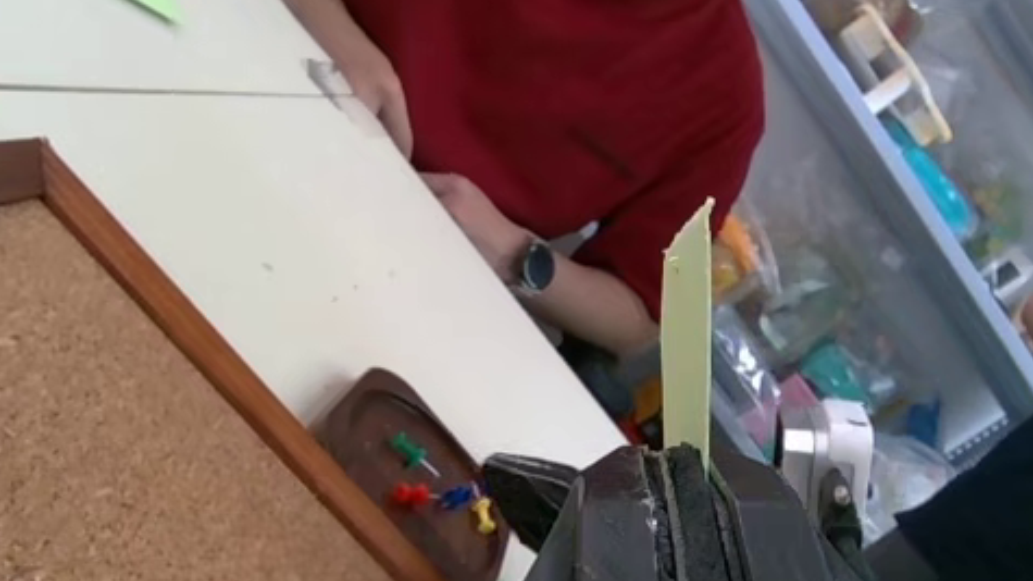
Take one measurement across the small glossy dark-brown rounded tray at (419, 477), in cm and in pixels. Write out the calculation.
Physical size ≈ 9.1 cm
Edges: (345, 394), (498, 564)
Size in the image = √((498 - 345)² + (564 - 394)²) = 229 px
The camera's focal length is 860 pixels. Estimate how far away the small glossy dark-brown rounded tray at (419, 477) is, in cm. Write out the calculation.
Distance = focal length × physical size / size in the image = 860 × 9.1 / 229 = 34.2 cm
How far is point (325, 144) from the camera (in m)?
0.503
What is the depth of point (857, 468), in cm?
27.3
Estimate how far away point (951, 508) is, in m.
0.947
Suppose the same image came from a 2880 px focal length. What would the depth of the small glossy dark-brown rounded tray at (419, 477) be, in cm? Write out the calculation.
Distance = focal length × physical size / size in the image = 2880 × 9.1 / 229 = 114.4 cm
